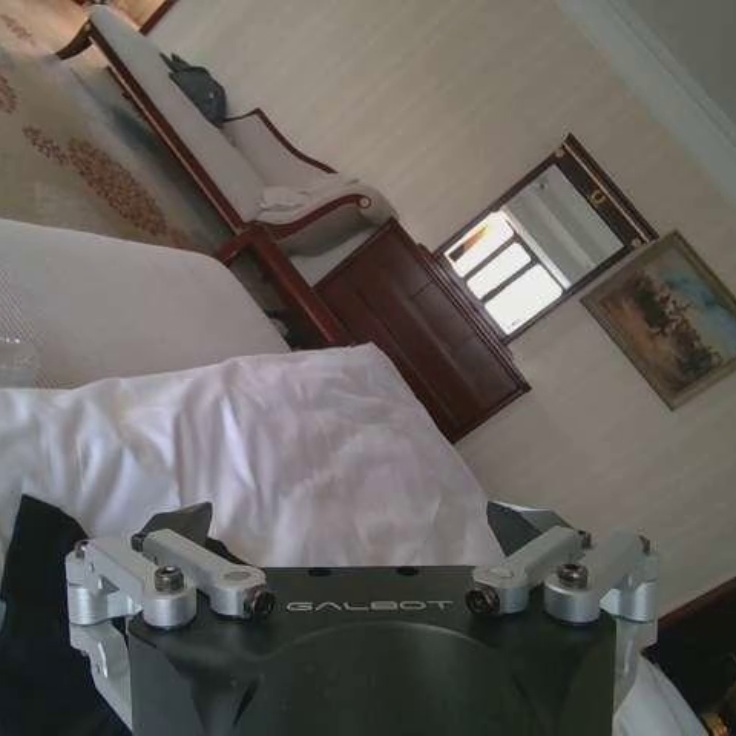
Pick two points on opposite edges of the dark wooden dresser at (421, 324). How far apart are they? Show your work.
True span ≈ 112.4 cm
Edge pixels: (356, 251), (496, 409)
Span in the image = sqrt((496 - 356)^2 + (409 - 251)^2) = 211 px
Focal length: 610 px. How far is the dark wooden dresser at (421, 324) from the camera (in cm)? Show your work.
Distance = focal length * true span / span in the image = 610 * 112.4 / 211 = 324.9 cm
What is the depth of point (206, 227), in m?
3.427
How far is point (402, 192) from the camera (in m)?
3.626
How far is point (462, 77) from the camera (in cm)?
347.1
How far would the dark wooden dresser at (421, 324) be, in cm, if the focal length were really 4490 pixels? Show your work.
Distance = focal length * true span / span in the image = 4490 * 112.4 / 211 = 2391.8 cm
